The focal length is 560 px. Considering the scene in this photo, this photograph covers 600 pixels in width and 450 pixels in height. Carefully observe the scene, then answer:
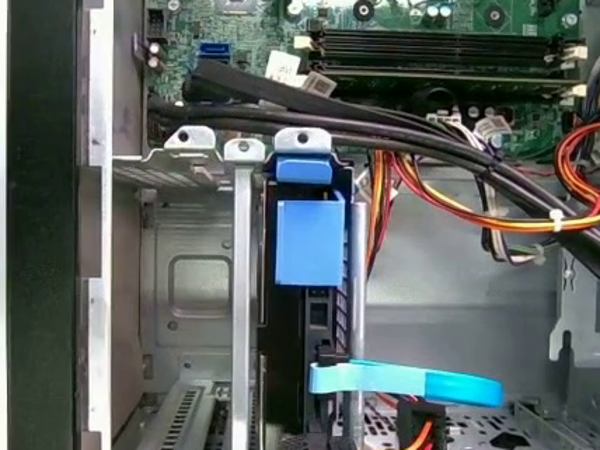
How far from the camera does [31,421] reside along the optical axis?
0.148m

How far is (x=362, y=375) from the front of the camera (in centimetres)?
16.3

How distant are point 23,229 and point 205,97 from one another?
0.466 feet

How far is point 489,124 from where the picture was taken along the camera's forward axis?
303 mm

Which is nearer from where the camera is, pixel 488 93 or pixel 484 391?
pixel 484 391

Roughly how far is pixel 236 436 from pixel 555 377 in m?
0.242

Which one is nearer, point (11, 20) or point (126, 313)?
point (11, 20)

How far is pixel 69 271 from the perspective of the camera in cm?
14.9

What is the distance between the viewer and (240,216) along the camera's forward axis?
0.563 feet

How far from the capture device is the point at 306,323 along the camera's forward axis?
17.5cm

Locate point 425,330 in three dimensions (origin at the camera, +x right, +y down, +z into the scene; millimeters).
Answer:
(75, 63, 332)

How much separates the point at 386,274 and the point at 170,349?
134mm

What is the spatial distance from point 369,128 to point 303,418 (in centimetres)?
12.8

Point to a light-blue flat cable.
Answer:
(412,383)

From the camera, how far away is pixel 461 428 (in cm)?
30.4

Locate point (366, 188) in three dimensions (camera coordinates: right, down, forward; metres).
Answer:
(0.032, -0.017, 0.267)

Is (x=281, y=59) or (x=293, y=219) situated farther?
(x=281, y=59)

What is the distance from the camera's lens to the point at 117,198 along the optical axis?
0.262 m
